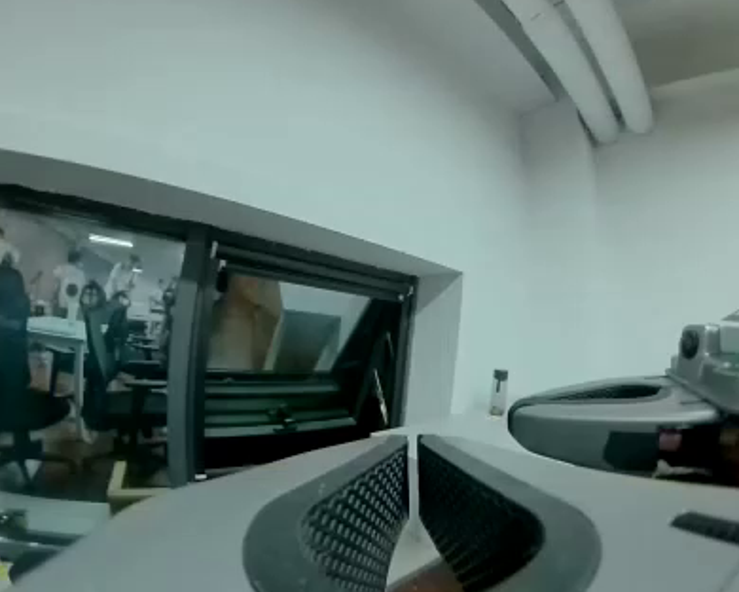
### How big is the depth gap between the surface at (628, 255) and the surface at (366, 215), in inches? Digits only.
10.1

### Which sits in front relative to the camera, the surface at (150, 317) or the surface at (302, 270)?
surface at (150, 317)

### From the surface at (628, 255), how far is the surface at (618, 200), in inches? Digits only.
13.6

